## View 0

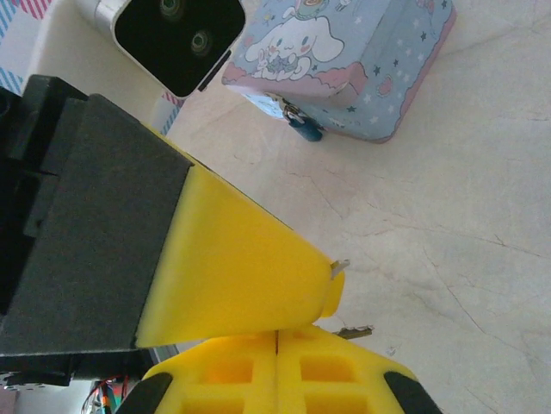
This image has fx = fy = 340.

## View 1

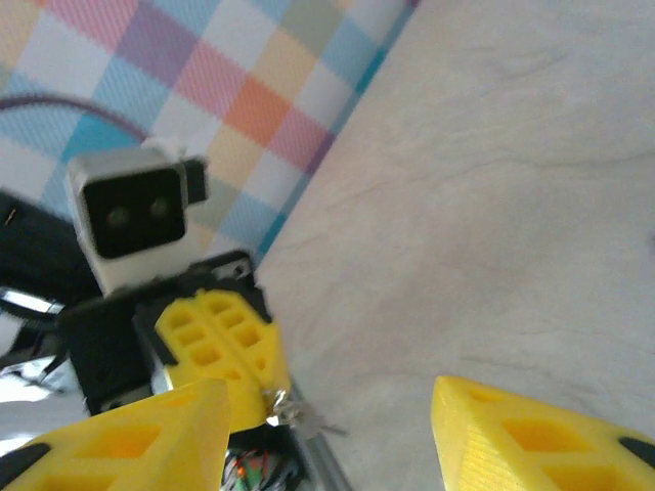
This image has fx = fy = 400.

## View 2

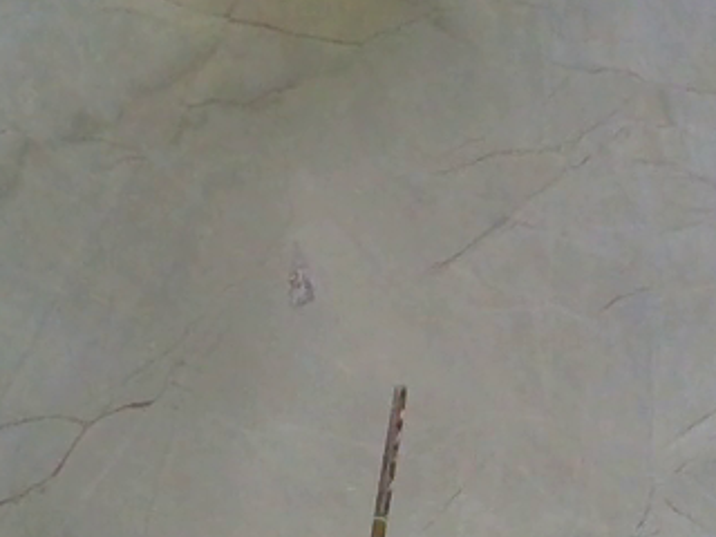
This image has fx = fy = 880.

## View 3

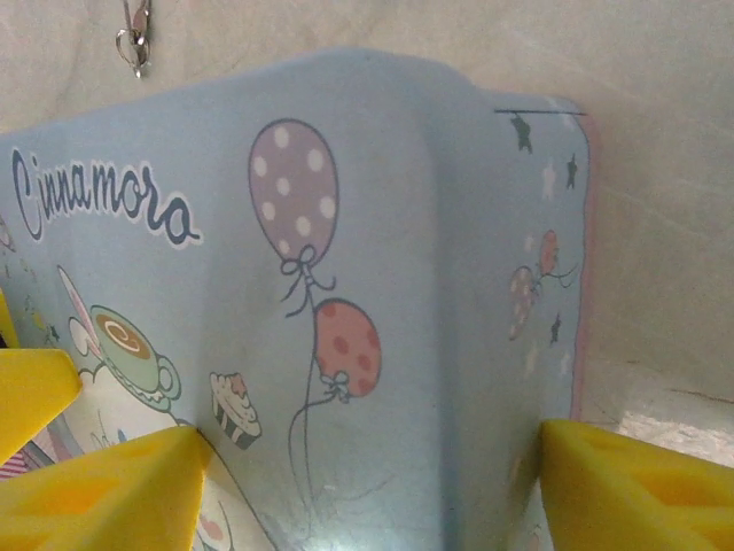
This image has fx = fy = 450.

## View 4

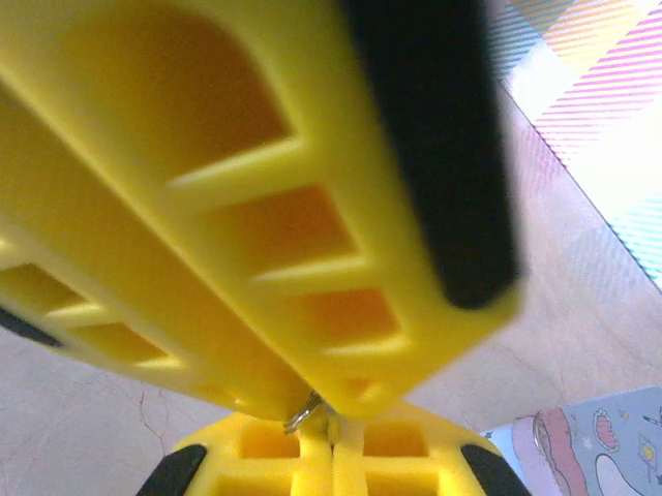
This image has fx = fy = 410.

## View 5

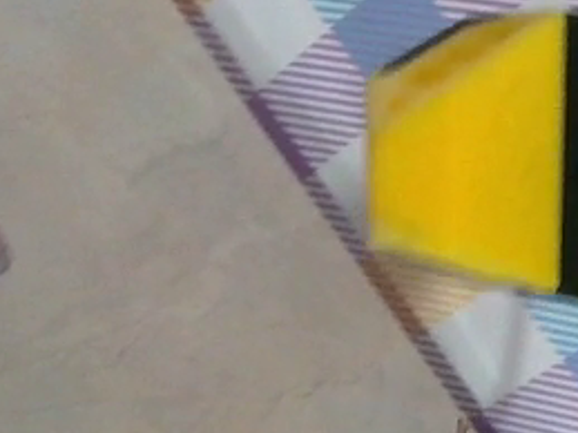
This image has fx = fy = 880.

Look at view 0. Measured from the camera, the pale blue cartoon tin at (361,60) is 0.221 m away.
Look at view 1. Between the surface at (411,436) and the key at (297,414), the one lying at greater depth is the surface at (411,436).
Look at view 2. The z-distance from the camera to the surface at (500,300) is 0.196 m.
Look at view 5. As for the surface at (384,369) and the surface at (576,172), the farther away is the surface at (384,369).
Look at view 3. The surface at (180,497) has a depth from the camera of 0.081 m.
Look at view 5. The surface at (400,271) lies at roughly 0.791 m from the camera.
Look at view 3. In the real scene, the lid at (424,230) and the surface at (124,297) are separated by 0.074 m, point to point.
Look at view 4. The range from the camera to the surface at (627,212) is 0.501 m.
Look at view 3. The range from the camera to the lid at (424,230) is 0.054 m.
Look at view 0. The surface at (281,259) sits 0.067 m from the camera.
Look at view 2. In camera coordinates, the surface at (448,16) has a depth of 0.204 m.
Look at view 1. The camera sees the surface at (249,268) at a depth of 0.219 m.
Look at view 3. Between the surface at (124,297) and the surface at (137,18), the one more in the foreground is the surface at (124,297).
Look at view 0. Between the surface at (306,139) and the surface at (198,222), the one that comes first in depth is the surface at (198,222).
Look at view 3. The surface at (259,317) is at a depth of 0.070 m.
